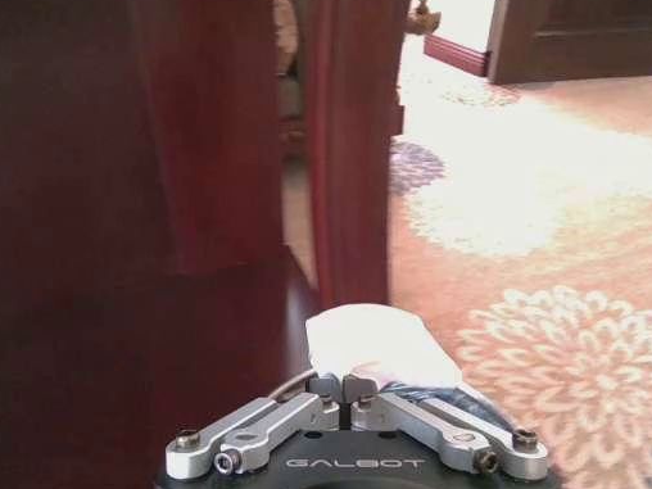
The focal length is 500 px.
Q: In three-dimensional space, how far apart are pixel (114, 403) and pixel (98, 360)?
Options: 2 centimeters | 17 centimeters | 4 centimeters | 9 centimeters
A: 9 centimeters
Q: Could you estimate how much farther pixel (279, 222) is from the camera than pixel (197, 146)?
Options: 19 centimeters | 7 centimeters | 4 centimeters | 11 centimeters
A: 11 centimeters
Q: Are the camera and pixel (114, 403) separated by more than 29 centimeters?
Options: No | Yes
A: Yes
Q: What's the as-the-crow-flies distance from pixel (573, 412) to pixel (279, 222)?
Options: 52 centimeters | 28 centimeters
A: 52 centimeters
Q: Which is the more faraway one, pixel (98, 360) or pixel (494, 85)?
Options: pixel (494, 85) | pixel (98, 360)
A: pixel (494, 85)
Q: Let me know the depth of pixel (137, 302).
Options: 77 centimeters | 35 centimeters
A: 77 centimeters
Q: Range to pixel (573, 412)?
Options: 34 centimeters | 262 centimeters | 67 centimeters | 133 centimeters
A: 67 centimeters
